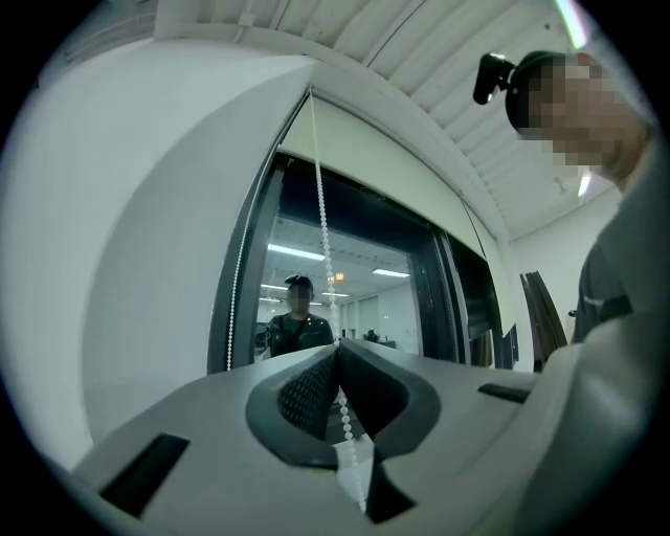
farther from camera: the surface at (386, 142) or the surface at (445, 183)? surface at (445, 183)
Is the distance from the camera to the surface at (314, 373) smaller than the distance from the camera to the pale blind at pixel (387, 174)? Yes.
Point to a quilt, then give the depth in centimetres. Not found.
